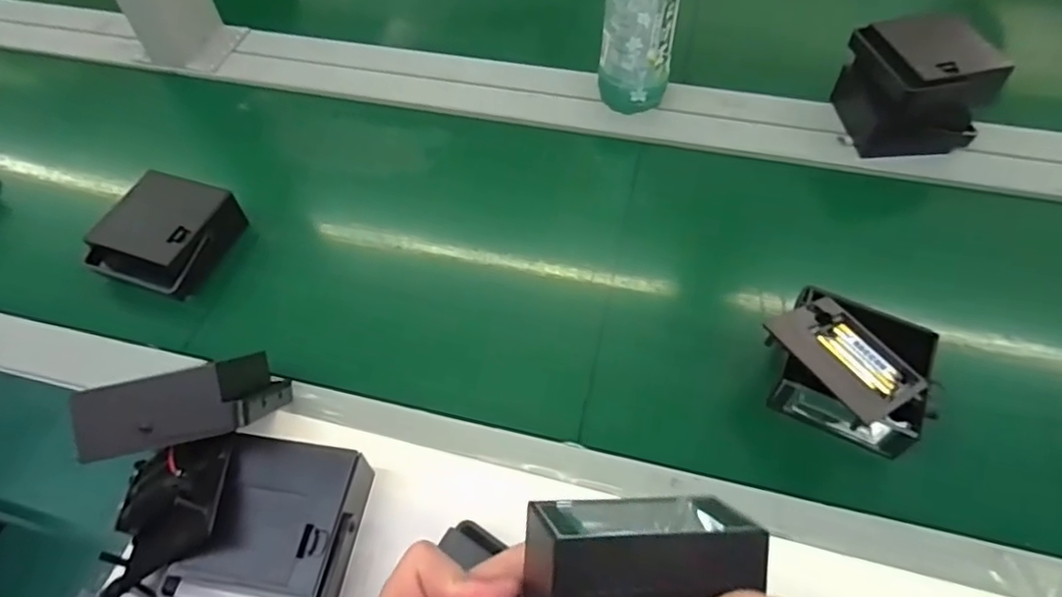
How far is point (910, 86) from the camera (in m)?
0.506
